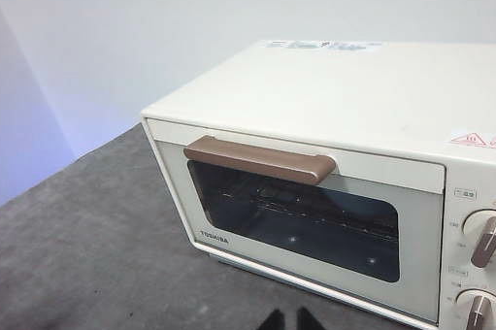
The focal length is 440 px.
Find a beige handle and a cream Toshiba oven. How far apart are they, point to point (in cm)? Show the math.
Beige handle: at (271, 162), depth ~ 33.6 cm
Cream Toshiba oven: at (387, 179), depth ~ 30.8 cm
Offset in the image plane ~ 8.5 cm
Depth offset = 33.6 - 30.8 = 2.8 cm
Distance = sqrt(offset in the image plane**2 + depth offset**2) = sqrt(8.5**2 + 2.8**2) = 8.9 cm
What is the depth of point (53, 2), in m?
0.909
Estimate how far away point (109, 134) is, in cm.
106.2
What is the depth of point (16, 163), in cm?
103.6
